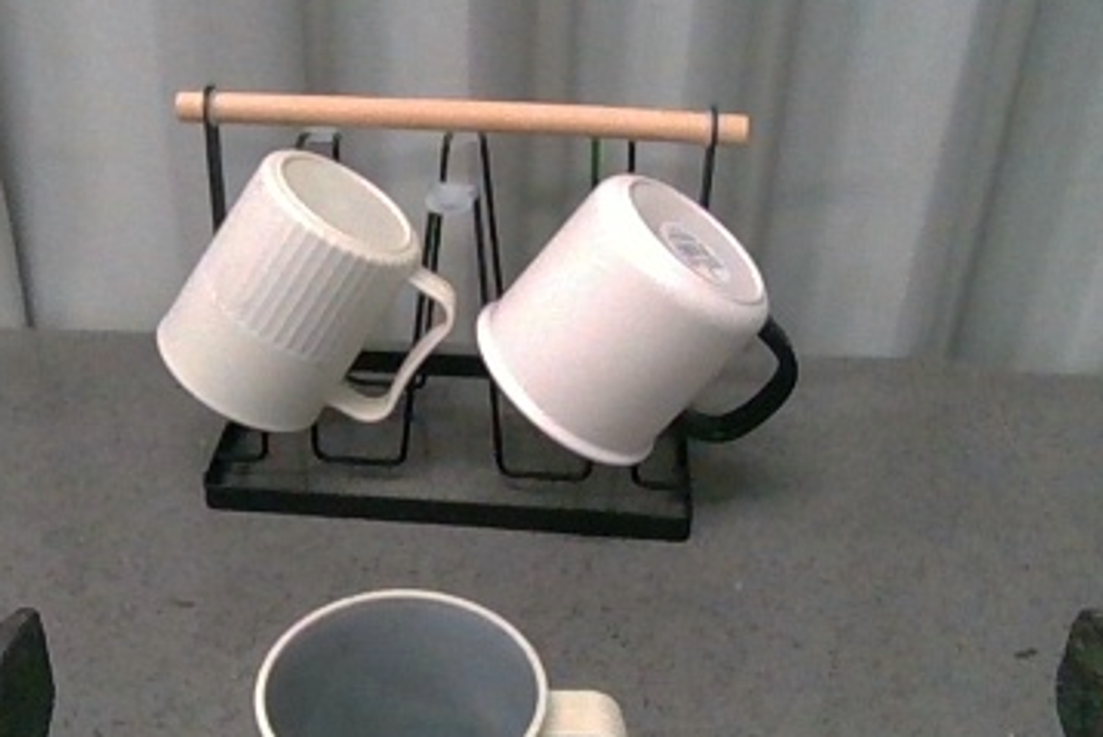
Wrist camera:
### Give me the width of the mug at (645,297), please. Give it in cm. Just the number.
11.2

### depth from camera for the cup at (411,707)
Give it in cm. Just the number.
40.8

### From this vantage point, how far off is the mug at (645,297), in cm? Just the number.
46.7

